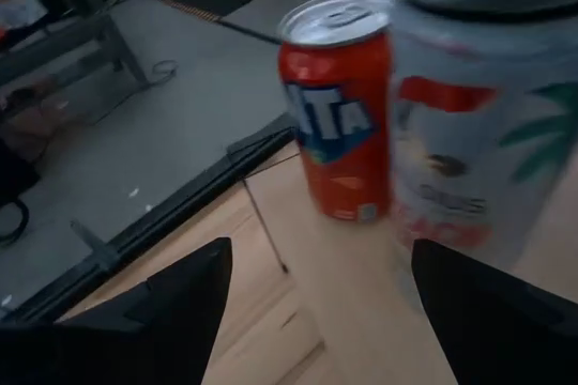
After turning the image a quarter turn clockwise, would the orange aluminium can at <335, 54> sit above or below the white can at <499, 83>? Answer: Above
In standard image pixel coordinates, would the check x(the white can at <499, 83>) > x(the orange aluminium can at <335, 54>) pass? Answer: Yes
If the white can at <499, 83> were moved to exactly where the orange aluminium can at <335, 54> is, would it look smaller in the photo? Answer: Yes
